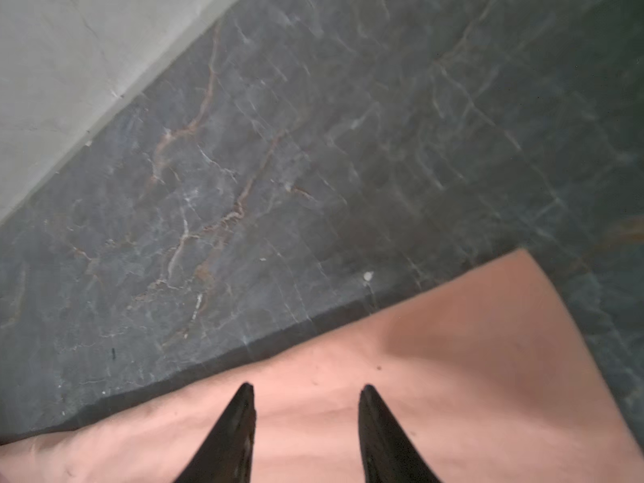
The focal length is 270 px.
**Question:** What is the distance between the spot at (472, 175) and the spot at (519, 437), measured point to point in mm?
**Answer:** 89

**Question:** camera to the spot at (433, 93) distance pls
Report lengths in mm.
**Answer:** 110

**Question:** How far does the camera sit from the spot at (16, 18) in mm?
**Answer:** 151

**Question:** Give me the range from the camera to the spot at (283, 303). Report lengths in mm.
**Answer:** 141

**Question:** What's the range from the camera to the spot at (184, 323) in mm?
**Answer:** 175

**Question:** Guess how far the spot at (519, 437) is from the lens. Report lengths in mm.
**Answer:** 99

